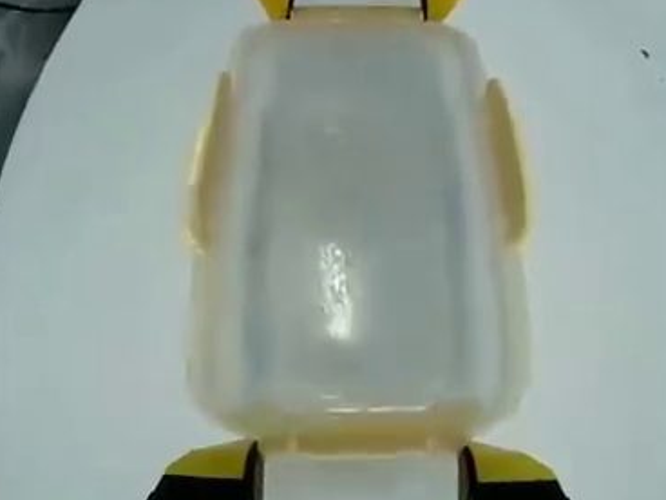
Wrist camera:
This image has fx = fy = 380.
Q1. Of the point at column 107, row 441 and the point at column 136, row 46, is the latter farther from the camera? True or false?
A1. true

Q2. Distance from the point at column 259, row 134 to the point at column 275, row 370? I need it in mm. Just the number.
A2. 132

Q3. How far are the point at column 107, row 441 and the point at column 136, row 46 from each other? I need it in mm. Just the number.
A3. 287

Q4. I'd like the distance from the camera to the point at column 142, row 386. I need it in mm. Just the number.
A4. 175

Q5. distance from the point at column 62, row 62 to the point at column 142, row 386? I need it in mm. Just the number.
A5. 305

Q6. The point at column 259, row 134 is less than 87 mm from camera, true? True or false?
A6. false

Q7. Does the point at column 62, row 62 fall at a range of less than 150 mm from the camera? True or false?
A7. false

